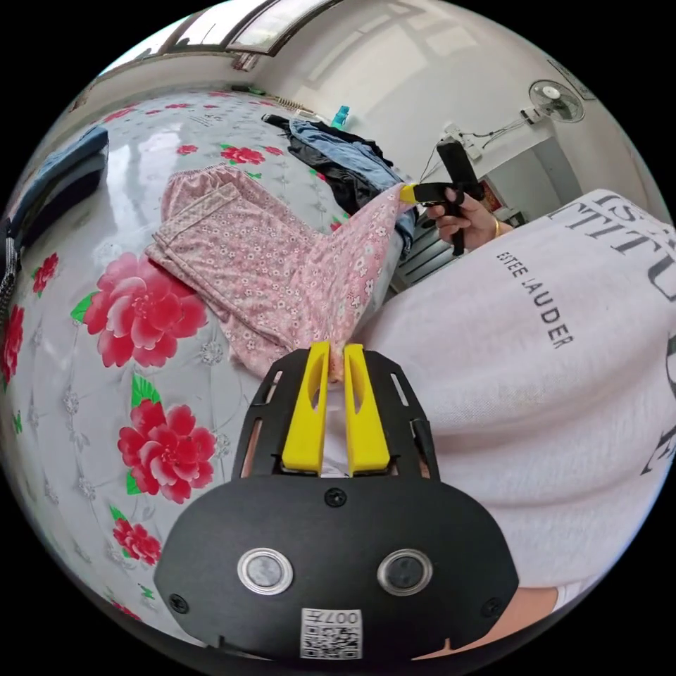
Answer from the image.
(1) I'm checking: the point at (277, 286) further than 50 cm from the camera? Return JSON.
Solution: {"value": false}
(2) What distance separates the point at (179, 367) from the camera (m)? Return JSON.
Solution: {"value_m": 0.193}
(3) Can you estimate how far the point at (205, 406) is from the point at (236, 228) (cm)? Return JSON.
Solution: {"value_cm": 30.1}
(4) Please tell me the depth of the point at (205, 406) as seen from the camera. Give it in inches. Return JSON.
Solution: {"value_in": 7.8}
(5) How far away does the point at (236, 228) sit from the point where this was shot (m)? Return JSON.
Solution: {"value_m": 0.295}
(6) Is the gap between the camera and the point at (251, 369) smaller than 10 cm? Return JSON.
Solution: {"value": false}
